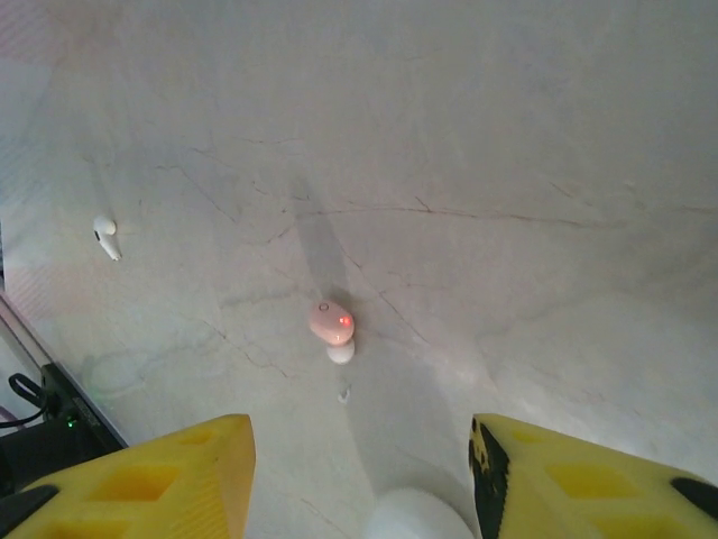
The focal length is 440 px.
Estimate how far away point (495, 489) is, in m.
0.077
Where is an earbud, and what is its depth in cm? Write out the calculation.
Pixel: (106, 227)
Endpoints: (103, 216), (109, 255)
Span in the image = sqrt((109 - 103)**2 + (255 - 216)**2) = 39 px
Real span ~ 2.8 cm
Distance = focal length * real span / span in the image = 440 * 2.8 / 39 = 31.6 cm
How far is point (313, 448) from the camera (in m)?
0.216
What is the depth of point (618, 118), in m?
0.119
